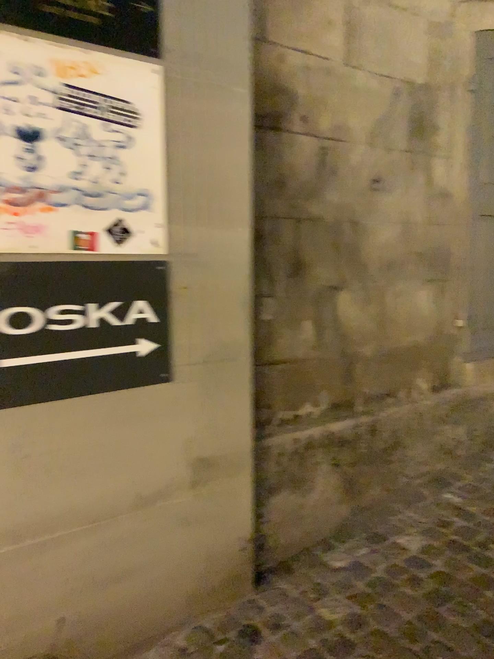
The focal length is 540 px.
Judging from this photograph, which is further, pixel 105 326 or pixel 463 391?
pixel 463 391

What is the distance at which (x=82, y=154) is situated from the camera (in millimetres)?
1558

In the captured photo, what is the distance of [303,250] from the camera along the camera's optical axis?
2238 mm

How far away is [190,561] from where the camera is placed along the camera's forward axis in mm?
1934

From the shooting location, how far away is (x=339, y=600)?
2.01m

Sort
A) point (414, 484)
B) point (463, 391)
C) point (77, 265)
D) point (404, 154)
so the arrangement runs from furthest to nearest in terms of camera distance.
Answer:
point (463, 391), point (414, 484), point (404, 154), point (77, 265)

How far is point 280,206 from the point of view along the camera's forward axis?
84.6 inches

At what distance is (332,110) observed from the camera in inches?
88.4

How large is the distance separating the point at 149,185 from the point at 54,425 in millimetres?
775

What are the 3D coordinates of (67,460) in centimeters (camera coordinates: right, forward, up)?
(-53, 162, -41)

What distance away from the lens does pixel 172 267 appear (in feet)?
5.81

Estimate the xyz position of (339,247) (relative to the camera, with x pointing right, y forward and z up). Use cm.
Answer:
(40, 235, 32)

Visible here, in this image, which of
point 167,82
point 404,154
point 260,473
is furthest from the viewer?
point 404,154

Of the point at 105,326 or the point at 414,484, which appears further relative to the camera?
the point at 414,484

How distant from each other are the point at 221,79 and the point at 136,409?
1.13 m

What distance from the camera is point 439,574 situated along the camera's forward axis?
6.93 ft

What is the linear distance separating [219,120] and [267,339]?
0.84 m

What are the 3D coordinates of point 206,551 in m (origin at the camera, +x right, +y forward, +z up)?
(-0.15, 1.97, -0.83)

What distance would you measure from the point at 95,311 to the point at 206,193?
55 centimetres

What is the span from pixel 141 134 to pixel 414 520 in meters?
1.99

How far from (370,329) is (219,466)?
38.9 inches

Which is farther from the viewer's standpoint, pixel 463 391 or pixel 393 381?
pixel 463 391

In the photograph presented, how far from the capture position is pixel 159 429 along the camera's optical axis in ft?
5.92
